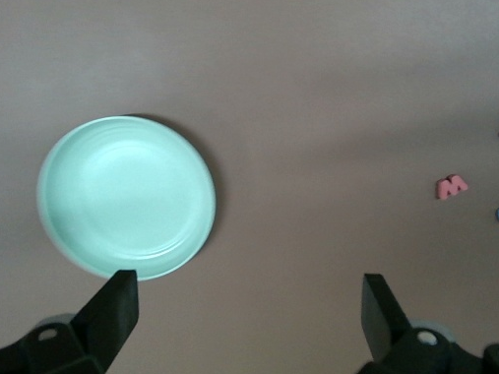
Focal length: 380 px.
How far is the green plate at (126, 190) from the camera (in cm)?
42.9
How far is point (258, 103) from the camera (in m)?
0.453
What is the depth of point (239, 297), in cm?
49.9
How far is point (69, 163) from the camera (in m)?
0.445
